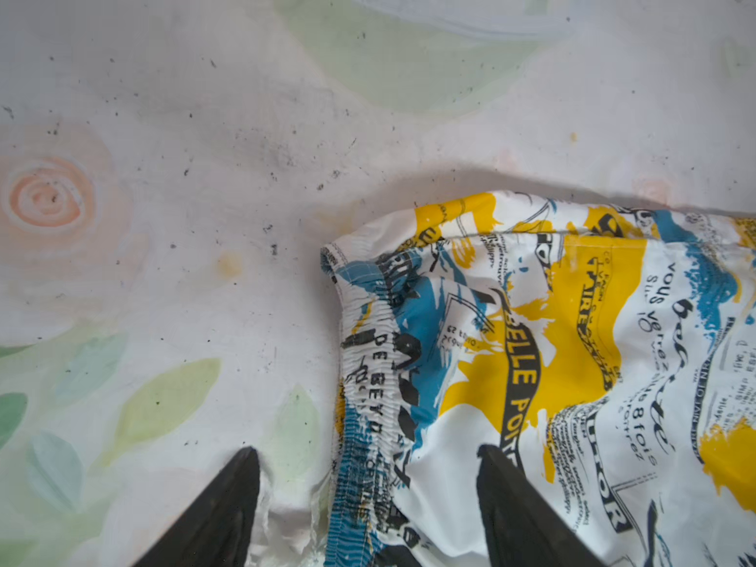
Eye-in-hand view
The z-distance from the camera to the printed garment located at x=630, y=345 is 20.1 cm.
Horizontally, the printed garment is offset from the gripper to the right.
